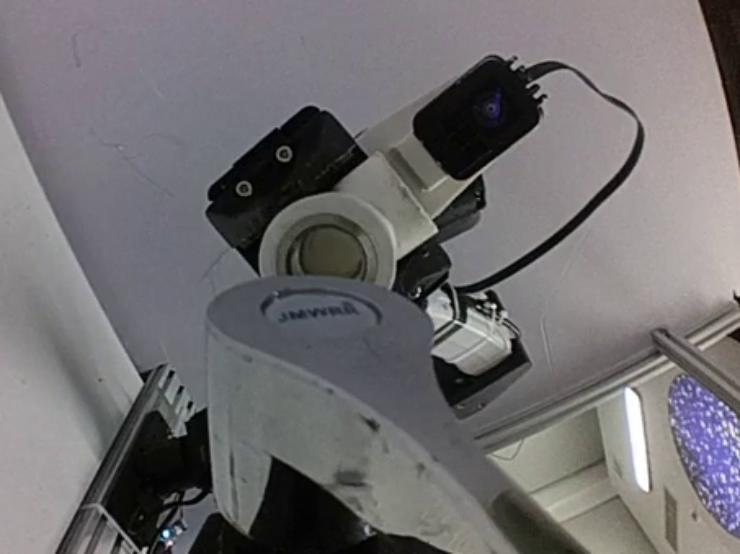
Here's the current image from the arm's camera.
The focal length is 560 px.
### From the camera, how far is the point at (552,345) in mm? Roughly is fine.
805

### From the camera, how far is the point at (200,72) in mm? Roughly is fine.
636

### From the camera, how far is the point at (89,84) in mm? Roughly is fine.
616

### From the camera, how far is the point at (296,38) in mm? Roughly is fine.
640

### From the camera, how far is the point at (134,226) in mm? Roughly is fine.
676

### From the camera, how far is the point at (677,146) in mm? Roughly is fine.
724

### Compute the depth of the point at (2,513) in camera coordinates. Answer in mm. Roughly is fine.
359

